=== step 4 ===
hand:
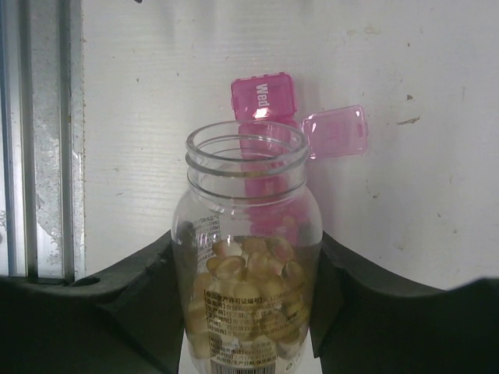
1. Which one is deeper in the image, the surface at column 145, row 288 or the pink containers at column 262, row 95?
The pink containers at column 262, row 95
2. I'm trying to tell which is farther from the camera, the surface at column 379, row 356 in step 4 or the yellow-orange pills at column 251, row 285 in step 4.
The yellow-orange pills at column 251, row 285 in step 4
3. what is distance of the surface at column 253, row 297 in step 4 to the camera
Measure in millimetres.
~91 millimetres
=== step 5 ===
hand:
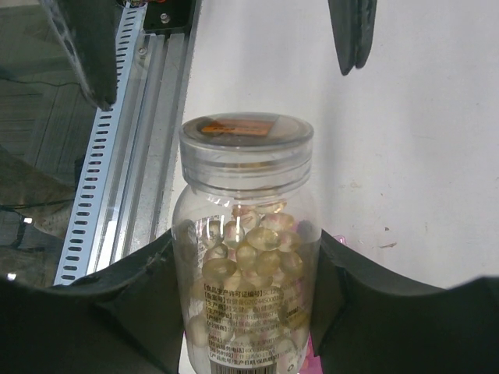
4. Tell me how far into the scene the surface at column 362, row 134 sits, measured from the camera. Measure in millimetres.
~329 millimetres
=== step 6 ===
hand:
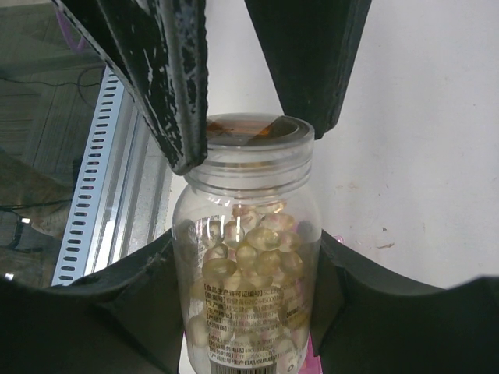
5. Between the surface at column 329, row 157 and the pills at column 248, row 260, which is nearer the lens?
The pills at column 248, row 260
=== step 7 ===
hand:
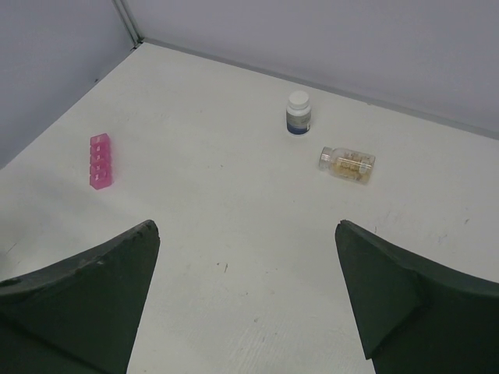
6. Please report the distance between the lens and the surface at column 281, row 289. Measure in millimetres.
~488 millimetres
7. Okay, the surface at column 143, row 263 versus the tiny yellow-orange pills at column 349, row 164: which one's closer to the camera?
The surface at column 143, row 263
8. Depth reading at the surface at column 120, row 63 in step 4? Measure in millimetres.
~214 millimetres
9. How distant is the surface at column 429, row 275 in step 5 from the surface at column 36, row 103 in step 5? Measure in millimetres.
~1751 millimetres
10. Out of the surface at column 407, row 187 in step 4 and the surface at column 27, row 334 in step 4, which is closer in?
The surface at column 27, row 334 in step 4
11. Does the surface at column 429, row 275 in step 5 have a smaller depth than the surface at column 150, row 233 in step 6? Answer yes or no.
Yes
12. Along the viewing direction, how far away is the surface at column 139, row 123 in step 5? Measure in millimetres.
~390 millimetres
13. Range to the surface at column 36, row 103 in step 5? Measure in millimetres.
~1451 millimetres
